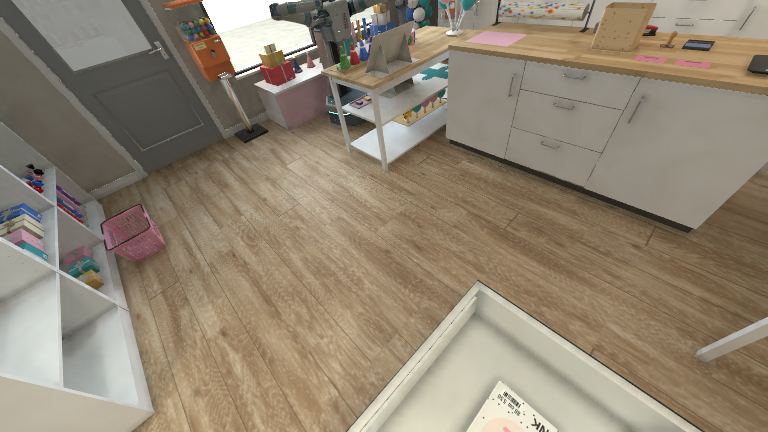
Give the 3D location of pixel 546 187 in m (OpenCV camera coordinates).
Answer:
(1.261, -0.221, 2.125)

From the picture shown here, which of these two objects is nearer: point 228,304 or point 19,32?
point 228,304

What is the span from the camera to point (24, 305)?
1.343m

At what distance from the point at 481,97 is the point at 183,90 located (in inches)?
119.23

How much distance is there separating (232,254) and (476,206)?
1881 mm

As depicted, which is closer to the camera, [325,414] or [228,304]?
[325,414]

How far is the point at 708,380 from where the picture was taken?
1198mm

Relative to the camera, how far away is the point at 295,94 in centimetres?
318.6

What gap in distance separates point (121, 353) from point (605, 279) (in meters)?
2.765

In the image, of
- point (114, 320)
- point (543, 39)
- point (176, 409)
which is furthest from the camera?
point (543, 39)

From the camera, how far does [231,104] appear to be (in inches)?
128.96

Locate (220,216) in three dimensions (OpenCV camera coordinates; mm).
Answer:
(-1427, 4, 2390)

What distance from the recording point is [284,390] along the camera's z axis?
1386 millimetres

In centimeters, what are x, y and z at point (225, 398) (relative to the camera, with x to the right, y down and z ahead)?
(-80.8, 93.0, 139.5)

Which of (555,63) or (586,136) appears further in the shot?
(586,136)

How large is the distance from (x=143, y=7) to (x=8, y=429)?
3133mm

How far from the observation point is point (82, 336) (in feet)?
5.373

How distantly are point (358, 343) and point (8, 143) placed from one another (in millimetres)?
3154

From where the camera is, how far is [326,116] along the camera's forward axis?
3.475m

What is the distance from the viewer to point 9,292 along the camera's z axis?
138.5 centimetres

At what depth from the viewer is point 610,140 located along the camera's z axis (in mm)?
1654

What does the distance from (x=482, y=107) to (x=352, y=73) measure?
3.483ft

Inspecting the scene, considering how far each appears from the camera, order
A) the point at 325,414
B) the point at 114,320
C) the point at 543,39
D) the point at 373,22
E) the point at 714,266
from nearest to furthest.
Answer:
1. the point at 325,414
2. the point at 714,266
3. the point at 114,320
4. the point at 543,39
5. the point at 373,22
